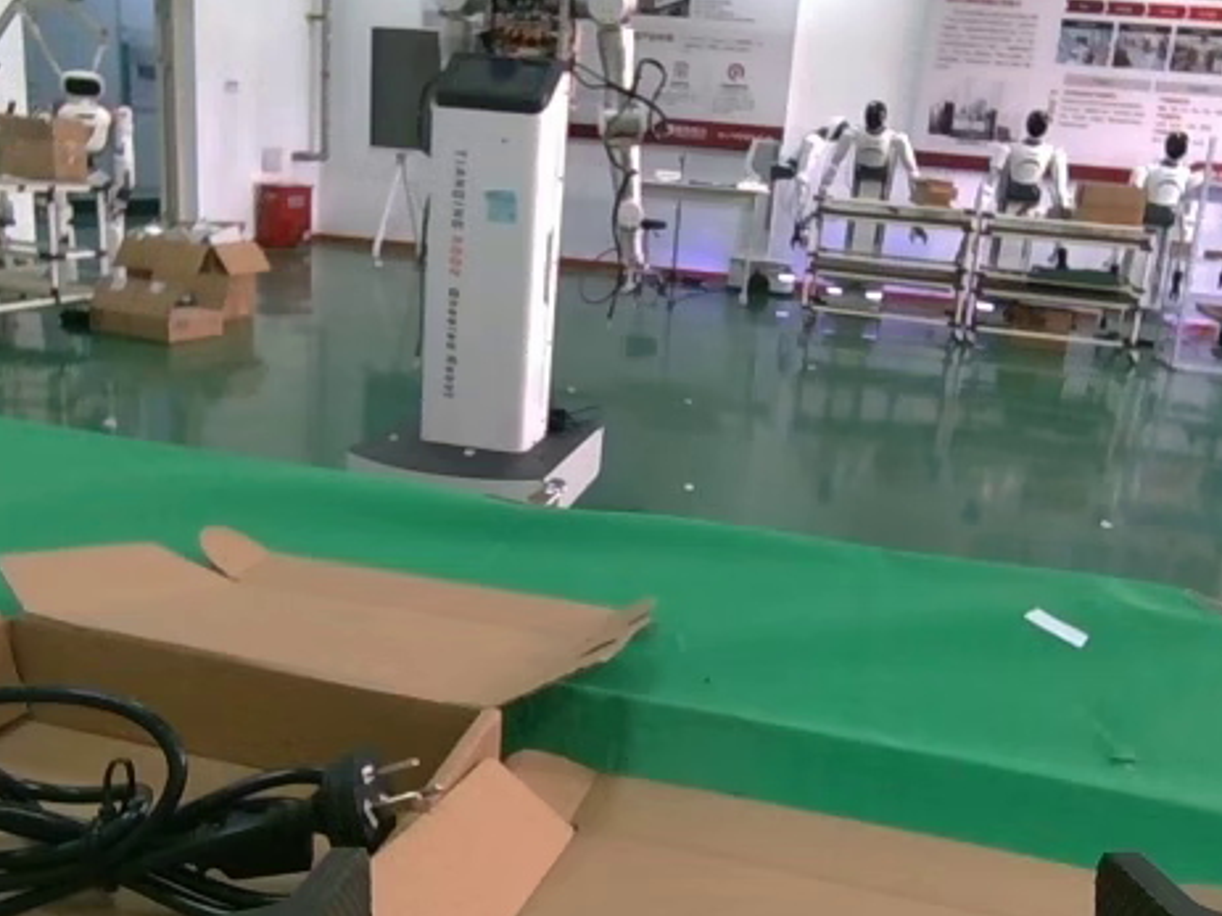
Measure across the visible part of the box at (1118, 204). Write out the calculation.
Physical size ≈ 34.6 cm
Endpoints: (1078, 204), (1144, 204)
Size in the image = 1144 − 1078 = 66 px
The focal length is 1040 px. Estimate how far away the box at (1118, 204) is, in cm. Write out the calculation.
Distance = focal length × physical size ÷ size in the image = 1040 × 34.6 ÷ 66 = 545.2 cm
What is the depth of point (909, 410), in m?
4.400
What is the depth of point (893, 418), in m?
4.291
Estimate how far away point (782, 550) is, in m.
0.764
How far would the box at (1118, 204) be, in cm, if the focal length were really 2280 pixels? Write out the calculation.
Distance = focal length × physical size ÷ size in the image = 2280 × 34.6 ÷ 66 = 1195.3 cm
